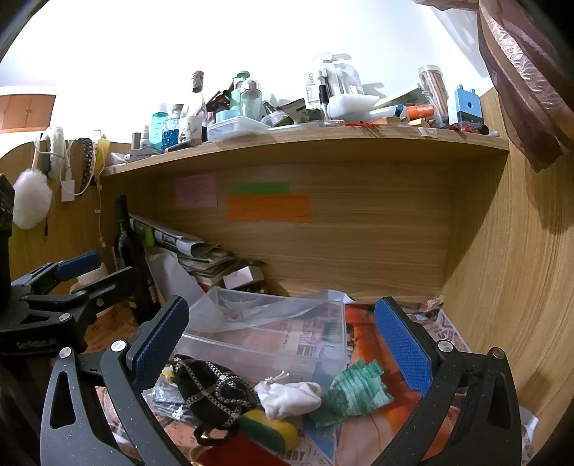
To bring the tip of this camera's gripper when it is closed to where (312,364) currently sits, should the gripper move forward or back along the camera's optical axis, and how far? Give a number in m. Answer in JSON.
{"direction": "forward", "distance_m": 0.112}

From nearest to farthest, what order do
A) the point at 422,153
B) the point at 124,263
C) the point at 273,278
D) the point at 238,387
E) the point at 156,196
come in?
the point at 238,387, the point at 422,153, the point at 124,263, the point at 273,278, the point at 156,196

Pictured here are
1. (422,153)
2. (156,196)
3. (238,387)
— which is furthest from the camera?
(156,196)

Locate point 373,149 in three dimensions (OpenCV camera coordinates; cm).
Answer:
(13.0, -12.5, 27.7)

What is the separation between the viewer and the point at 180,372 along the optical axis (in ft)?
0.700

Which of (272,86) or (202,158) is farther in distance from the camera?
(272,86)

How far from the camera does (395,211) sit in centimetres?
41.5

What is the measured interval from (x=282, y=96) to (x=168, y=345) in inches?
20.32

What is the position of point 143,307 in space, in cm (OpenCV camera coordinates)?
(-29.9, 15.0, 39.5)

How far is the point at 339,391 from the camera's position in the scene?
0.720 ft

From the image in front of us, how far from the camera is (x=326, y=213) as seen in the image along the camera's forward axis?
1.520 ft

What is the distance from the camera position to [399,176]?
39.6 cm

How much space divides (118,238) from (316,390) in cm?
45.0

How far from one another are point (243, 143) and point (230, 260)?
320 mm

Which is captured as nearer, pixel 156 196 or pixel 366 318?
pixel 366 318

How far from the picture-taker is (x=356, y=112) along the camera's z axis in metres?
0.254

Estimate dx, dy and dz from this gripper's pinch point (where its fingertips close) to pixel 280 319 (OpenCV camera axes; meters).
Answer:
(-0.005, 0.134, 0.313)

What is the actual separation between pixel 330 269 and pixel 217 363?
1.025ft

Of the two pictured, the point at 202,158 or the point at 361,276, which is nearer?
the point at 202,158

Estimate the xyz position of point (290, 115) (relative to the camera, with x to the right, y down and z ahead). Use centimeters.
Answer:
(0.9, -14.3, 23.1)

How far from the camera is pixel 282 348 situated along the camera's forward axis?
1.167 feet

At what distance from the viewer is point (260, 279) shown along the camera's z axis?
507 mm

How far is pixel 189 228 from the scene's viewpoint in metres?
0.583

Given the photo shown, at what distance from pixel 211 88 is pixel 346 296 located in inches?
24.87

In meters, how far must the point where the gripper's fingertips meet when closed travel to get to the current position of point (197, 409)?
0.185

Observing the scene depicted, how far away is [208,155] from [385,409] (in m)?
0.427

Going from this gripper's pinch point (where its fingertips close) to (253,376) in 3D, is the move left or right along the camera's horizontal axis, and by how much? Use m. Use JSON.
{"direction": "left", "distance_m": 0.042}
